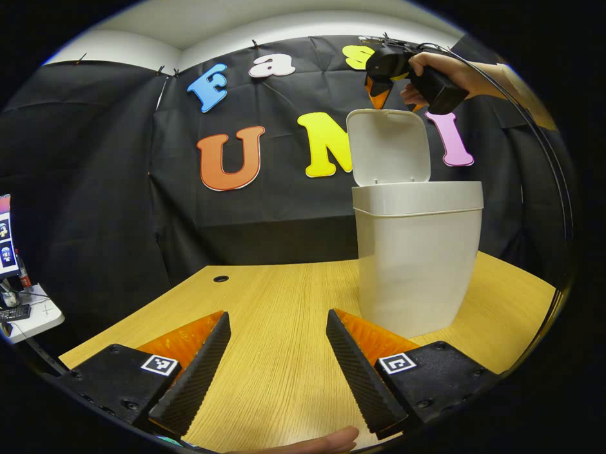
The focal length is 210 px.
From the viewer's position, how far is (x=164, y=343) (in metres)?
0.076

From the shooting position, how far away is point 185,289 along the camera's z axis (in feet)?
1.591

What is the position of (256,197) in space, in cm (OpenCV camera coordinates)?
(-17.0, -12.5, 73.5)

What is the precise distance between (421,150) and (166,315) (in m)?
0.690

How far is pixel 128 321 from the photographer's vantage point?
279 millimetres

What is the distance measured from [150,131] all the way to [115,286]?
78.9cm

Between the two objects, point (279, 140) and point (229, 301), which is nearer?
point (229, 301)

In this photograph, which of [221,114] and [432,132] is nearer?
[432,132]

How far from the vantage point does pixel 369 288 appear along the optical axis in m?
0.288

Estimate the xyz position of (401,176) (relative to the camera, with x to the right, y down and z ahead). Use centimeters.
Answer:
(20.8, -12.0, 38.5)

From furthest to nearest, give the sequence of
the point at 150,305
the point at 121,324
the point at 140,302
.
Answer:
1. the point at 140,302
2. the point at 150,305
3. the point at 121,324

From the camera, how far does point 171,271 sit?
0.769 m

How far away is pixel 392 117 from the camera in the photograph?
0.344 meters

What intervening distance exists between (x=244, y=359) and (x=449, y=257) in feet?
1.087

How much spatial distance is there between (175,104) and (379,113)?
0.927m

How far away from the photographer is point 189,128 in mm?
711

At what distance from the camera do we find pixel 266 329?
0.324 m

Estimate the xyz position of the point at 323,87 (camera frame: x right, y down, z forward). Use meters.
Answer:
(0.105, -0.646, 0.660)

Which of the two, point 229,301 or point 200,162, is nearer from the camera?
point 229,301

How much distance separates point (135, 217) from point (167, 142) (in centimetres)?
40.1

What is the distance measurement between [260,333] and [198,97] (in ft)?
3.490

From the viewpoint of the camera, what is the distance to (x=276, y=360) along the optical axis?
0.240m

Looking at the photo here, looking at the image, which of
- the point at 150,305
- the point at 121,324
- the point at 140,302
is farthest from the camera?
the point at 140,302
